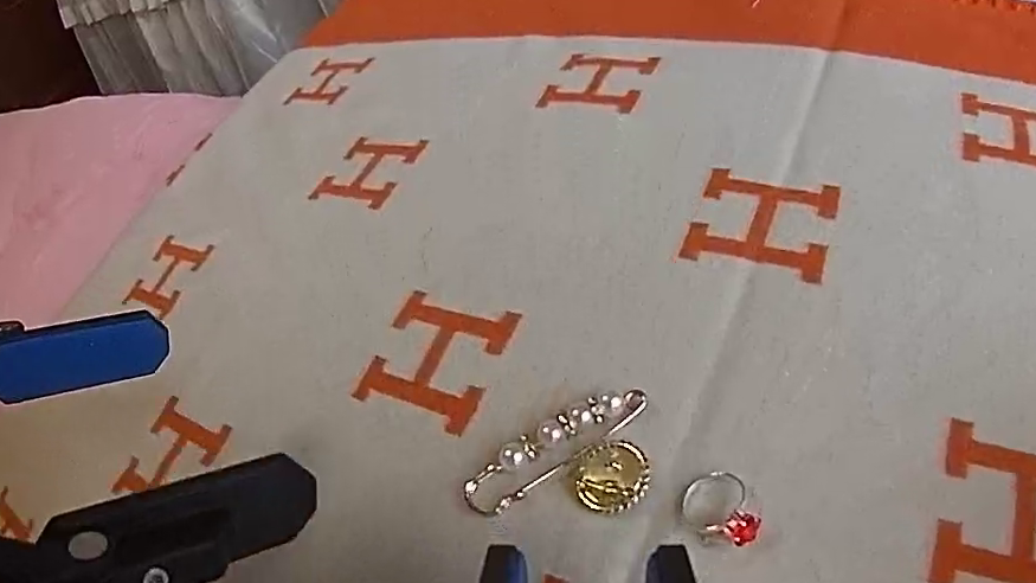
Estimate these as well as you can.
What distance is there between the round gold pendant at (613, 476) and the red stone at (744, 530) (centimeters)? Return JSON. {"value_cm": 4}
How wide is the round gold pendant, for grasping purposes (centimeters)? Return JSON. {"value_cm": 2}
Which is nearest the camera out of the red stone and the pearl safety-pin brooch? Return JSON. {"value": "red stone"}
